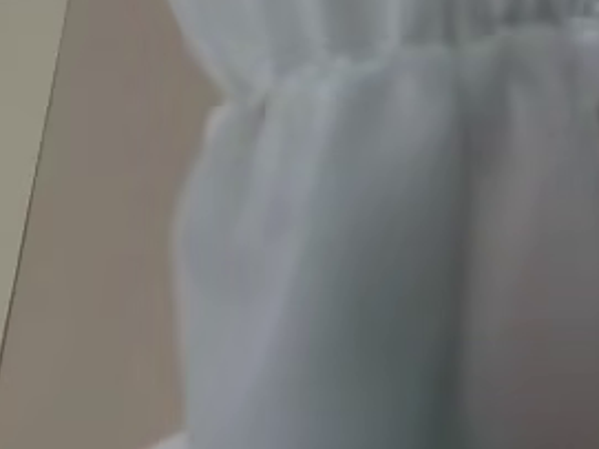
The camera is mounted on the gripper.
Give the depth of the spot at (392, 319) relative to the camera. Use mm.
85
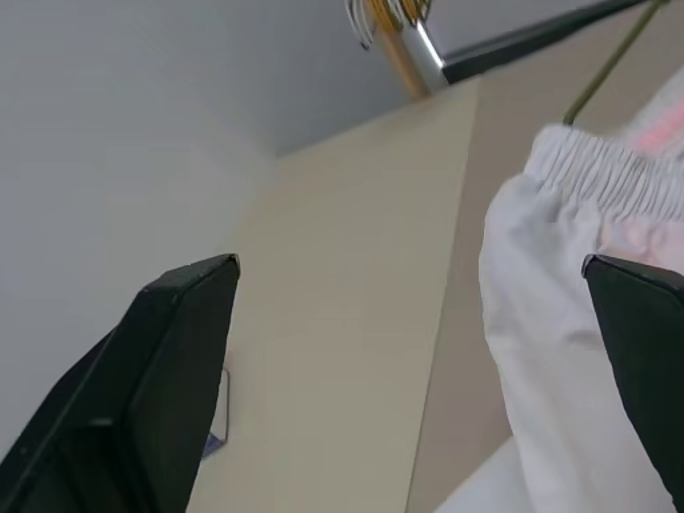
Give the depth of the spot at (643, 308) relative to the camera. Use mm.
83
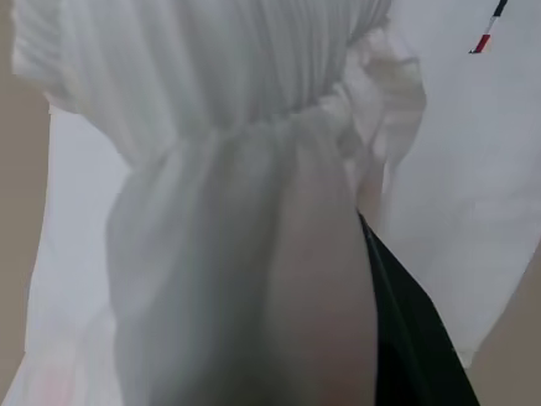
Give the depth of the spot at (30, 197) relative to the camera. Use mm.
268
